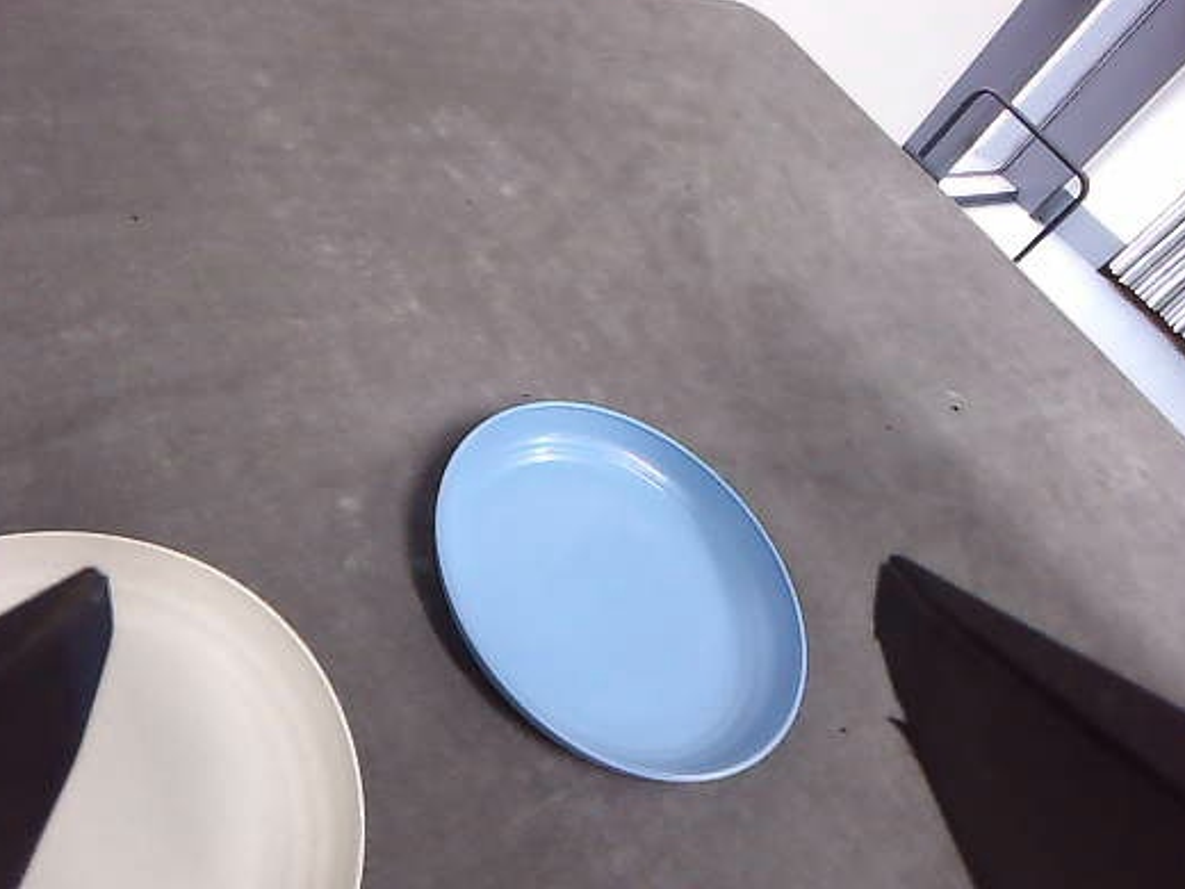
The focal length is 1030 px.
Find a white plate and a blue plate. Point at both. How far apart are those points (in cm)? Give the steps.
White plate: at (219, 755), depth ≈ 38.3 cm
Blue plate: at (618, 580), depth ≈ 51.6 cm
Difference in the image plane ≈ 16.6 cm
Depth difference = 51.6 − 38.3 = 13.3 cm
Straight-line distance = √(difference in the image plane² + depth difference²) = √(16.6² + 13.3²) = 21.3 cm
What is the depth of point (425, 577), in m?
0.47
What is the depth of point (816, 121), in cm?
104.4
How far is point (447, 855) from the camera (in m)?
0.40
